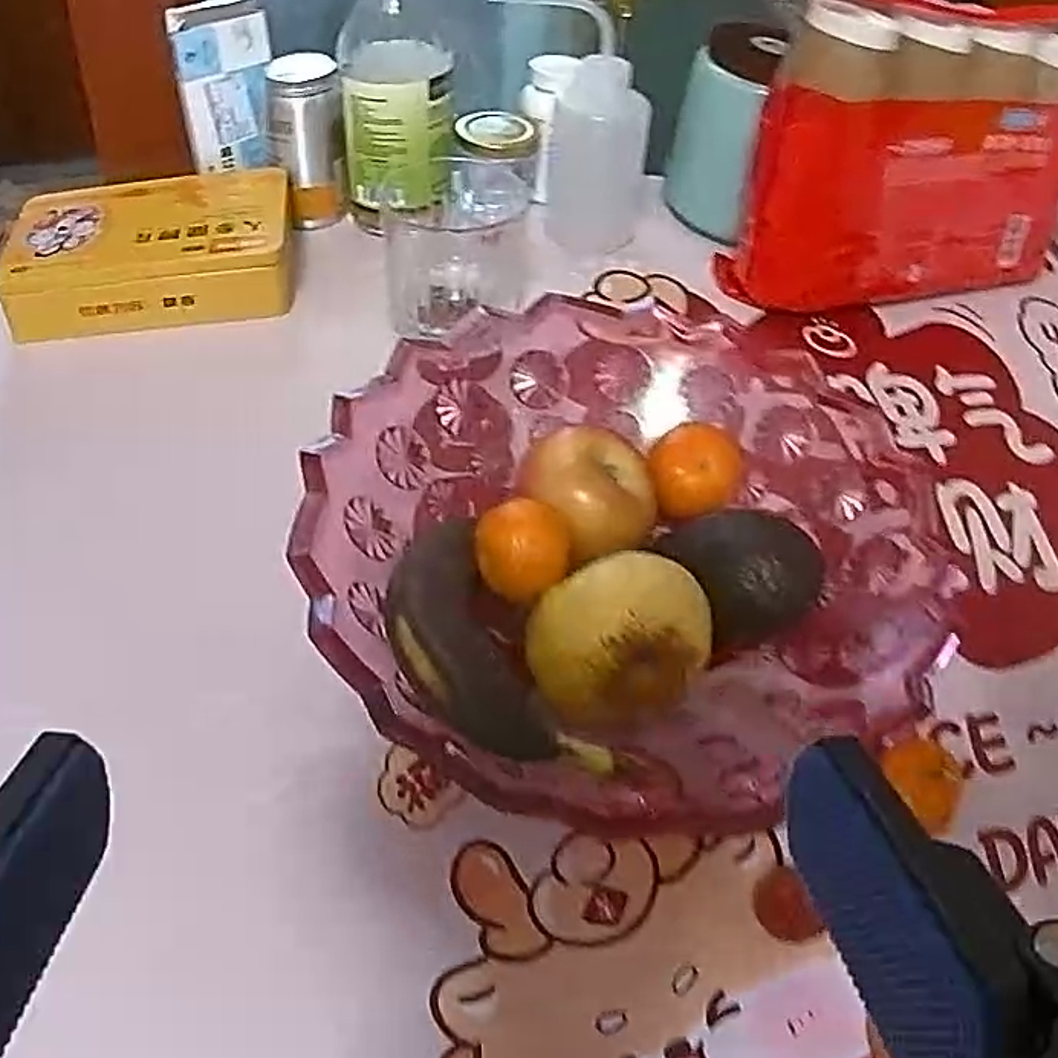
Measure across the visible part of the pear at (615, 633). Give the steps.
True size ≈ 6.5 cm
Edges: (576, 570), (664, 711)
Size in pixels = √((664 − 576)² + (711 − 570)²) = 166 px
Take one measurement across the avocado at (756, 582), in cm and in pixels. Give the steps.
True size ≈ 5.8 cm
Edges: (719, 511), (783, 633)
Size in pixels = √((783 − 719)² + (633 − 511)²) = 138 px
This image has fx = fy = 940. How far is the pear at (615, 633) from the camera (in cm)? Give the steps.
Depth = focal length × true size / size in pixels = 940 × 6.5 / 166 = 36.8 cm
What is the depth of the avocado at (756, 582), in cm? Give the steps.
Depth = focal length × true size / size in pixels = 940 × 5.8 / 138 = 39.5 cm
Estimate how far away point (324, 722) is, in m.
0.385
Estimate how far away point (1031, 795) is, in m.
0.350
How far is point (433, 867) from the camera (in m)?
0.343
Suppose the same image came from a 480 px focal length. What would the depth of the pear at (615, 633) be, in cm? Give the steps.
Depth = focal length × true size / size in pixels = 480 × 6.5 / 166 = 18.8 cm
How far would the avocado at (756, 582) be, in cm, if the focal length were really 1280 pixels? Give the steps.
Depth = focal length × true size / size in pixels = 1280 × 5.8 / 138 = 53.8 cm
